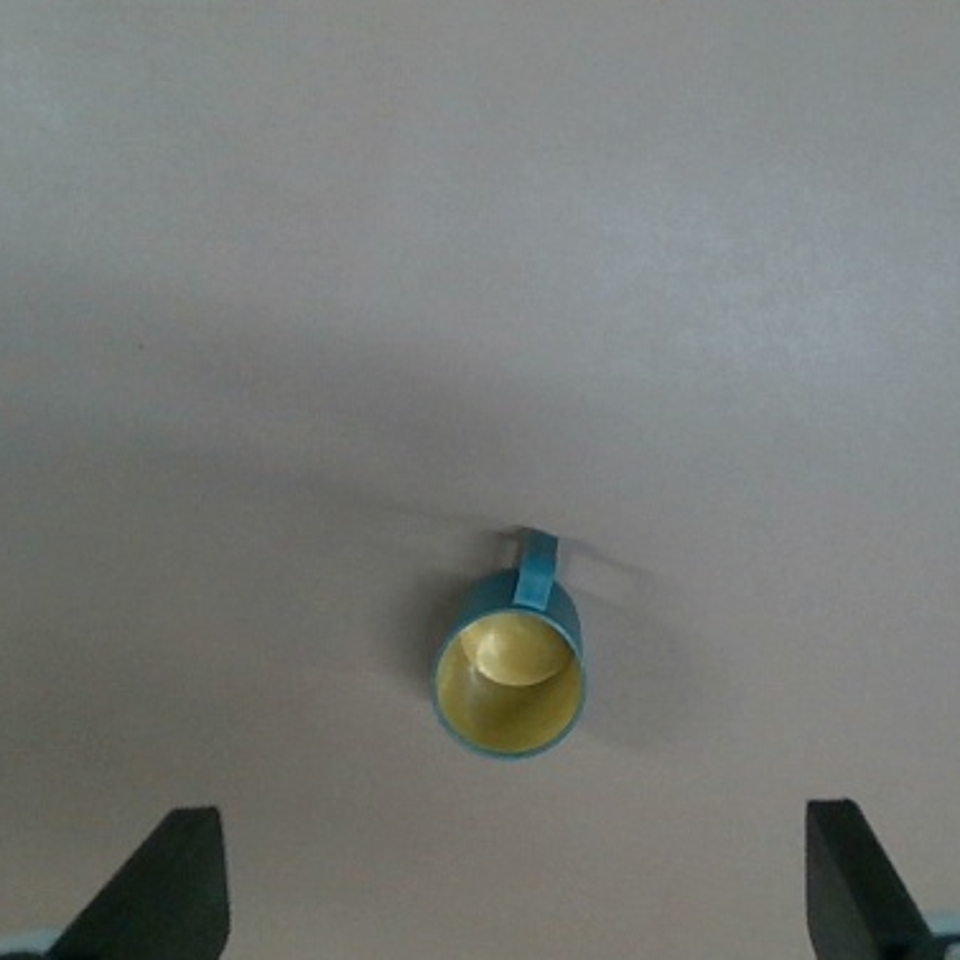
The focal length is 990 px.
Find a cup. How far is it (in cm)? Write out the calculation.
Pixel: (510, 676)
Endpoints: (509, 569), (509, 757)
Size in pixels = 757 - 569 = 188 px
Physical size ~ 10.7 cm
Depth = focal length * physical size / size in pixels = 990 * 10.7 / 188 = 56.3 cm
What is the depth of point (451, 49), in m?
0.559
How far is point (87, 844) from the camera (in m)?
0.625
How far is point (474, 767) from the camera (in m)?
0.621
